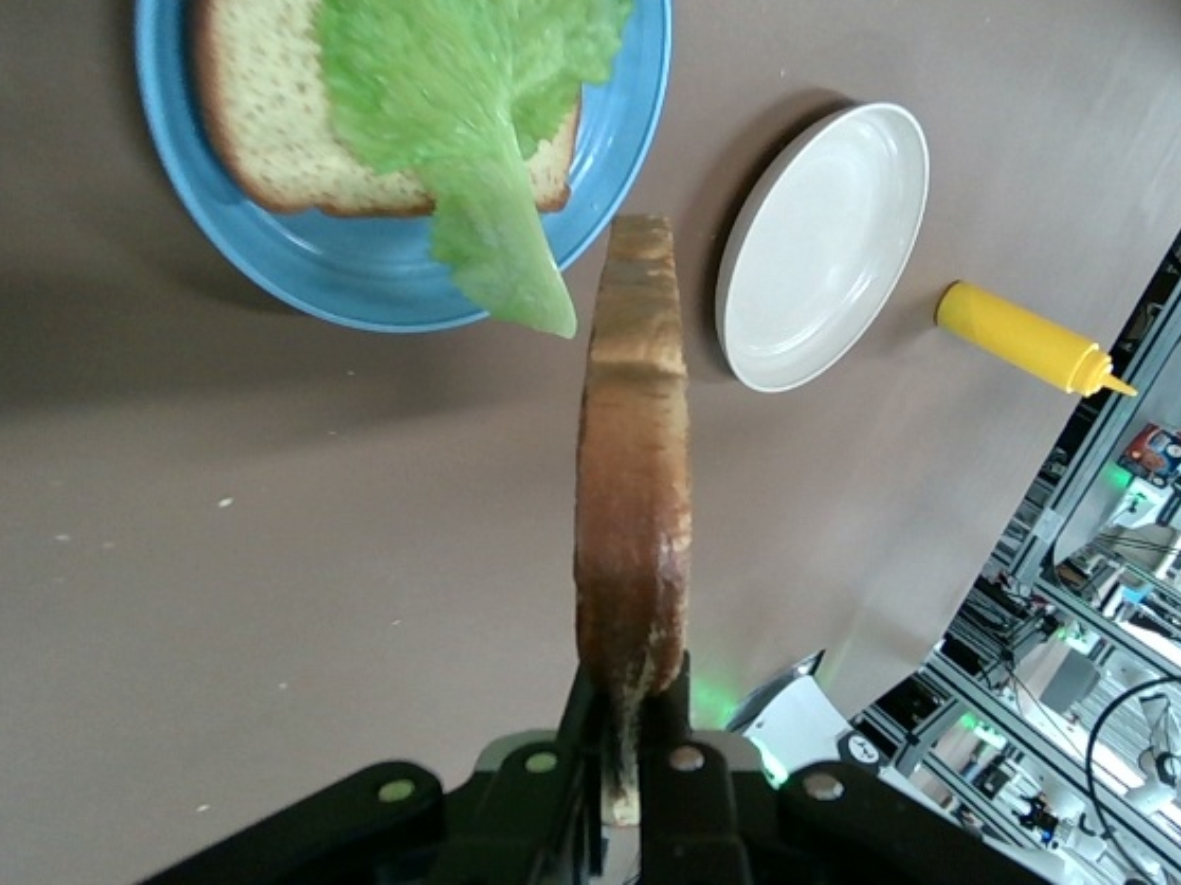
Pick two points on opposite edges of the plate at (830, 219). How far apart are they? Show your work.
Actual size ≈ 19.8 cm
Opposite edges: (743, 382), (896, 107)
Size in pixels = √((896 − 743)² + (382 − 107)²) = 315 px
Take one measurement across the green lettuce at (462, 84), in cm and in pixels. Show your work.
Actual size ≈ 9.2 cm
Opposite edges: (323, 60), (571, 103)
Size in pixels = √((571 − 323)² + (103 − 60)²) = 252 px
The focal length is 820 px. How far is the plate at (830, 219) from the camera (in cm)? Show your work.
Depth = focal length × actual size / size in pixels = 820 × 19.8 / 315 = 51.5 cm
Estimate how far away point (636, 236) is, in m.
0.159
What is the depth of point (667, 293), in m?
0.145
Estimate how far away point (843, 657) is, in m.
1.173
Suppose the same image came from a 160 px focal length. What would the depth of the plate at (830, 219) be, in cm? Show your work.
Depth = focal length × actual size / size in pixels = 160 × 19.8 / 315 = 10.1 cm
